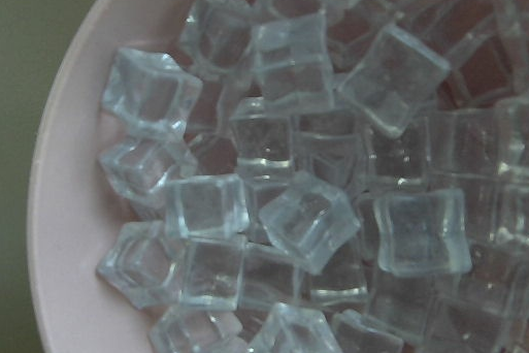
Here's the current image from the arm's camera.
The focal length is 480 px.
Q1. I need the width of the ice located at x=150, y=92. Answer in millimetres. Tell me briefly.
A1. My estimate is 29 mm.

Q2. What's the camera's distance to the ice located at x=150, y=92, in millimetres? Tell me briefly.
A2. 162 mm from the camera.

